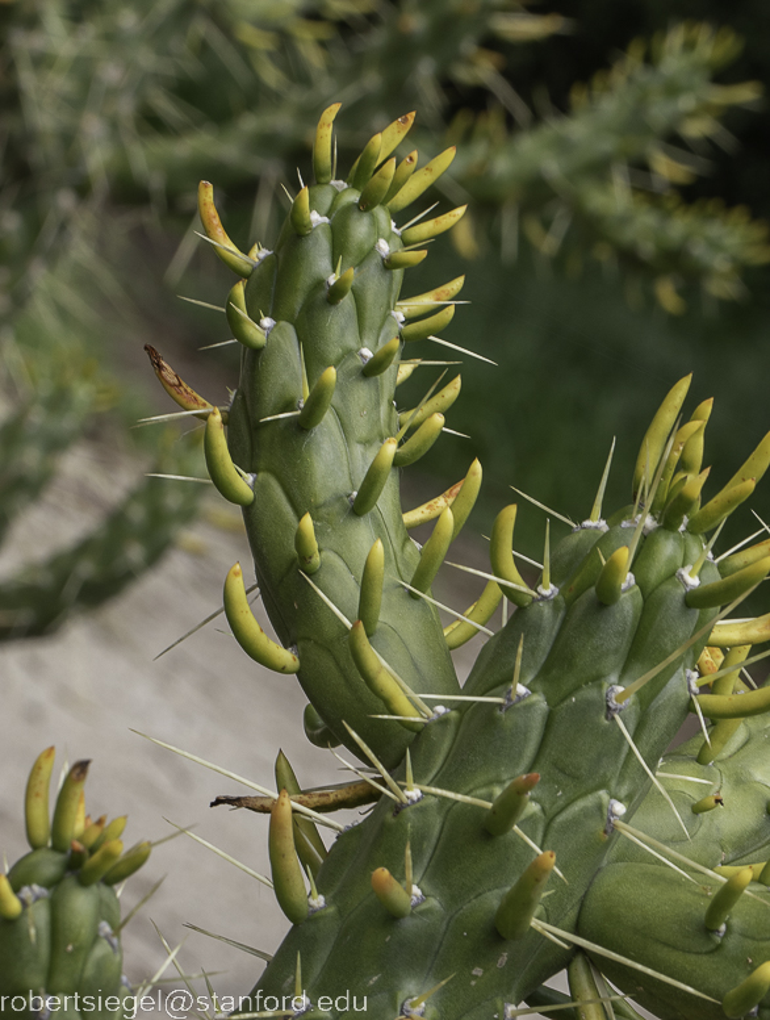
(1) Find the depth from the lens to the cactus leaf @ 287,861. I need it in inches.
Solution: 13 inches, roughly.
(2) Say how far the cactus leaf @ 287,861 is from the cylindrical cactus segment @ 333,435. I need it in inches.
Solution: It's about 4 inches.
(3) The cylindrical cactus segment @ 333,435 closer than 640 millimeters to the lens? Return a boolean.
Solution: True
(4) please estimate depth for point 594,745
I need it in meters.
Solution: Somewhere near 0.34 meters.
